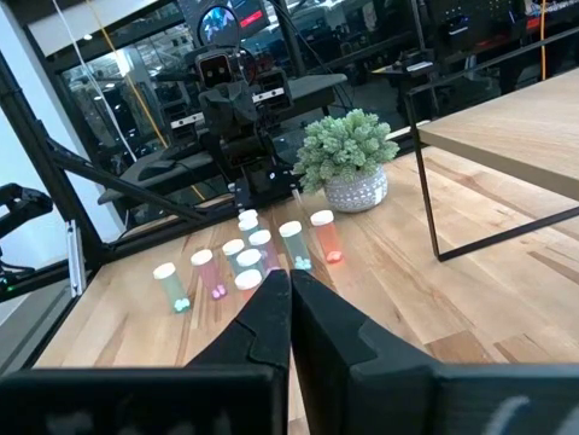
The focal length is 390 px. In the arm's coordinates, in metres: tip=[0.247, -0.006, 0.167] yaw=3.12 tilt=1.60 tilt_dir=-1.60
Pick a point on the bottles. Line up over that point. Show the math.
Bottles: at (249, 256)
Where the gripper would land: below the picture
Error right in the picture ≈ -0.068 m
Error up in the picture ≈ 0.333 m
Picture right, in the arm's axes = (cos(yaw), sin(yaw)) = (cos(3.12), sin(3.12)) = (-1.000, 0.022)
Picture up, in the arm's axes = (-sin(yaw), cos(yaw)) = (-0.022, -1.000)
Move = error right × picture right + error up × picture up = -0.068 × (-1.000, 0.022) + 0.333 × (-0.022, -1.000) = (0.061, -0.334) m
New position = tip + move = (0.247, -0.006) + (0.061, -0.334) = (0.308, -0.340) m
Distance to move = √(0.061² + (-0.334)²) = 0.340 m
Lined up before the move (within 0.02 m)? 0.340 ≥ 0.02, so no
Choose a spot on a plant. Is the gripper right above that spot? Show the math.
Plant: at (348, 154)
Where the gripper would land: below the picture
Error right in the picture ≈ 0.092 m
Error up in the picture ≈ 0.434 m
Picture right, in the arm's axes = (cos(yaw), sin(yaw)) = (cos(3.12), sin(3.12)) = (-1.000, 0.022)
Picture up, in the arm's axes = (-sin(yaw), cos(yaw)) = (-0.022, -1.000)
Move = error right × picture right + error up × picture up = 0.092 × (-1.000, 0.022) + 0.434 × (-0.022, -1.000) = (-0.102, -0.432) m
New position = tip + move = (0.247, -0.006) + (-0.102, -0.432) = (0.145, -0.438) m
Distance to move = √((-0.102)² + (-0.432)²) = 0.444 m
Lined up (within 0.02 m)? 0.444 ≥ 0.02, so no
